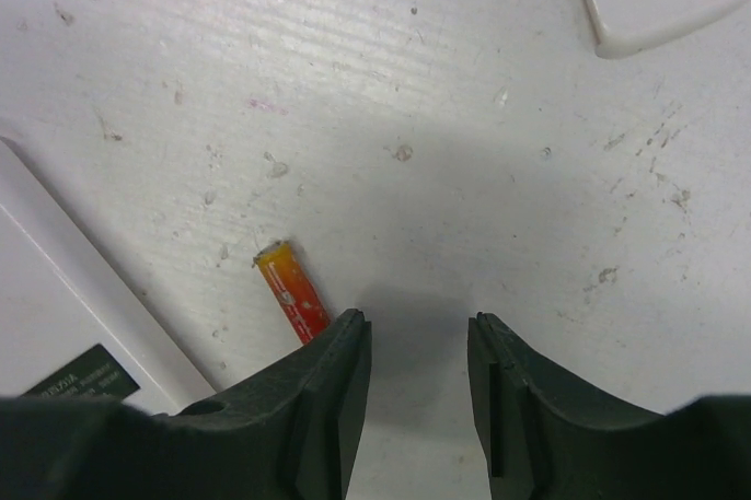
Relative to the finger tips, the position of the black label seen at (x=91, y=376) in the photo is lower.
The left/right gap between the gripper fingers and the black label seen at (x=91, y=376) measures 9 cm left.
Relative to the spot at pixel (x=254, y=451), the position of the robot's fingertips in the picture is higher.
